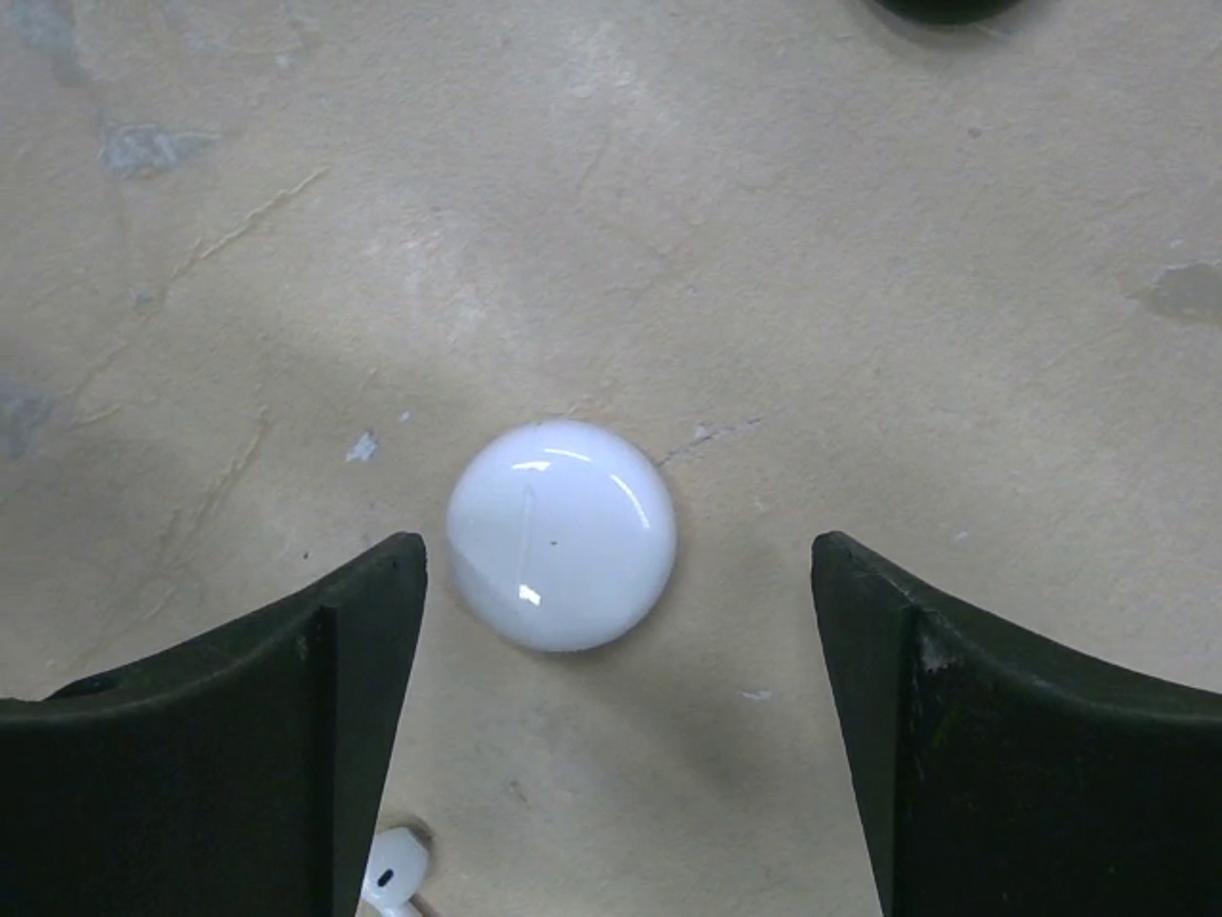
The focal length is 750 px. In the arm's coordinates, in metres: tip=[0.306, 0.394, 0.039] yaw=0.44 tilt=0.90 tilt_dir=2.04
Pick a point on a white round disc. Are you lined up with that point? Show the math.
White round disc: pixel (562, 514)
Spot straight below the gripper: (619, 545)
Error right in the image ≈ -0.012 m
Error up in the image ≈ 0.007 m
Image right, in the arm's axes = (cos(yaw), sin(yaw)) = (cos(0.44), sin(0.44)) = (0.905, 0.426)
Image up, in the arm's axes = (-sin(yaw), cos(yaw)) = (-0.426, 0.905)
Move = error right × image right + error up × image up = -0.012 × (0.905, 0.426) + 0.007 × (-0.426, 0.905) = (-0.014, 0.001) m
Target = tip + move = (0.306, 0.394) + (-0.014, 0.001) = (0.292, 0.395) m
Length of the move = √((-0.014)² + 0.001²) = 0.014 m
Lined up (within 0.02 m)? 0.014 < 0.02, so yes
